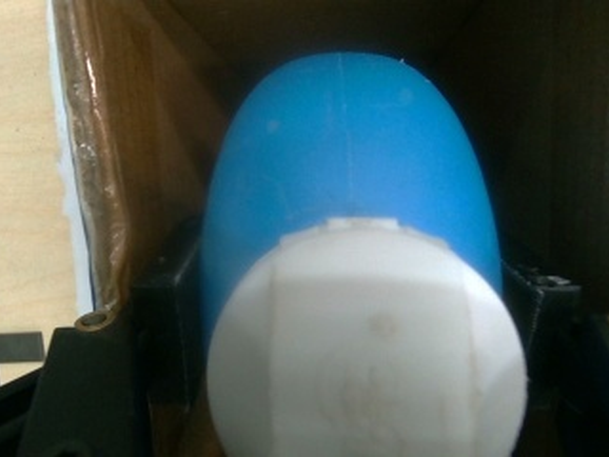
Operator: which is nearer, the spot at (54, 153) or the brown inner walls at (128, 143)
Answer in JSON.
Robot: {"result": "brown inner walls at (128, 143)"}
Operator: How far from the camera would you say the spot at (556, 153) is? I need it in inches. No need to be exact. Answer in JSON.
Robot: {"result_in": 4}
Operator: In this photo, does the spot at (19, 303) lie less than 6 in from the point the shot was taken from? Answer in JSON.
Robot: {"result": false}
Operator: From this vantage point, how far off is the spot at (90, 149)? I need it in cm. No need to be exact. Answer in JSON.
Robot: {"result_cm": 8}
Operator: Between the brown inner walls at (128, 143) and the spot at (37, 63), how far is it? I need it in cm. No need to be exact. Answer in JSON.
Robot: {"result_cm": 23}
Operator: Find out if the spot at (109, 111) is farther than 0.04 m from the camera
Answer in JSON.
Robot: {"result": true}
